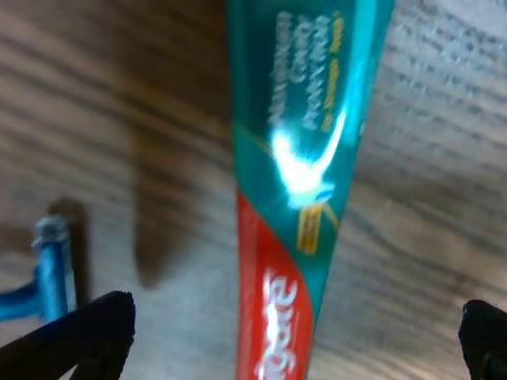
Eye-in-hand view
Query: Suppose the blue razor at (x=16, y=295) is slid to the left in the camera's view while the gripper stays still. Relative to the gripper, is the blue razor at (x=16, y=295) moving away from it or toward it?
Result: Away from it
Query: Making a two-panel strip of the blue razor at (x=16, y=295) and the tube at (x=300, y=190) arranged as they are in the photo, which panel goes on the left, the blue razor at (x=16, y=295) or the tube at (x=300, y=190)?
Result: The blue razor
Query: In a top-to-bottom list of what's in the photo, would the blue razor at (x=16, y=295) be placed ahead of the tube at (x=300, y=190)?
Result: No
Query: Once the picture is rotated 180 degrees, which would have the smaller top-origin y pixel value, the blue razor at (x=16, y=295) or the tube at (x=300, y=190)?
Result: The blue razor
